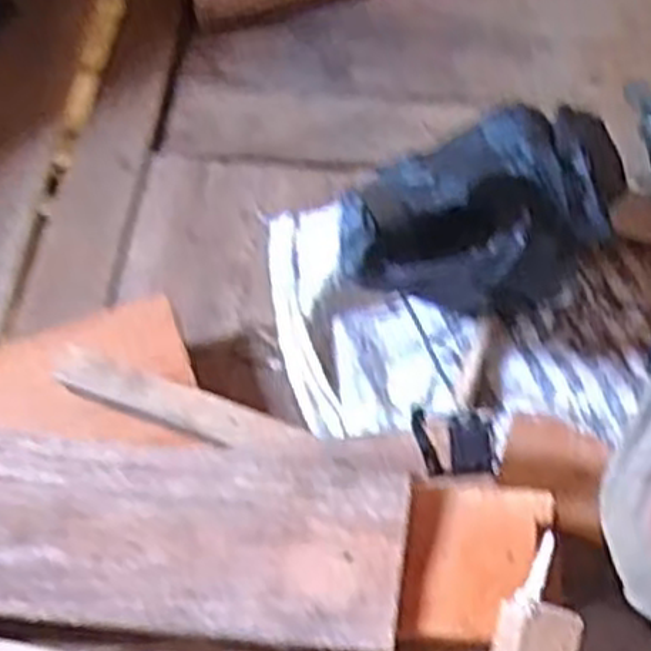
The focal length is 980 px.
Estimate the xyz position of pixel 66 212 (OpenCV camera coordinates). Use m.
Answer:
(-0.267, -0.114, 1.078)

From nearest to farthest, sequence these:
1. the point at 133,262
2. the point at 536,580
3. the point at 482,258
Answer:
the point at 536,580 < the point at 482,258 < the point at 133,262

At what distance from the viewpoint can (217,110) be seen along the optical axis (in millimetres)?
1133

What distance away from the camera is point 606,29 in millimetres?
1142

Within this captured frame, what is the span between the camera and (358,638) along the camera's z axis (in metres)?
0.668

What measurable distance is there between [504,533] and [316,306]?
0.329 metres

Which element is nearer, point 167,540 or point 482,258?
point 167,540

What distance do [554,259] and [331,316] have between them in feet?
0.726

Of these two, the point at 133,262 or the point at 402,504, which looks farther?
the point at 133,262

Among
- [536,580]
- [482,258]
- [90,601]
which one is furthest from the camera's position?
[482,258]

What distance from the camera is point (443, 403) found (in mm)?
917

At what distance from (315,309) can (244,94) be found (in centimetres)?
31.5

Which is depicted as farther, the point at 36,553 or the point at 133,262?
the point at 133,262

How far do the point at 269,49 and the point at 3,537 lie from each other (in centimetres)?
66.9

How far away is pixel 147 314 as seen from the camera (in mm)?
920

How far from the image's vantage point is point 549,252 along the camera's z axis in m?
0.878

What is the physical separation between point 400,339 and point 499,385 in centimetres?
11.0

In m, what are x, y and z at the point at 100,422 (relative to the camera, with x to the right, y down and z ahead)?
(-0.197, 0.087, 0.890)

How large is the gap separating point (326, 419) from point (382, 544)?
0.760ft

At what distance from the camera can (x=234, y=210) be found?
3.468 ft

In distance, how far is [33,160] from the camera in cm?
112.5

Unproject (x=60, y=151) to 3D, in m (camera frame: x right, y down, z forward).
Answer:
(-0.283, -0.185, 1.126)

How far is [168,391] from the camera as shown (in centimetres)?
82.6
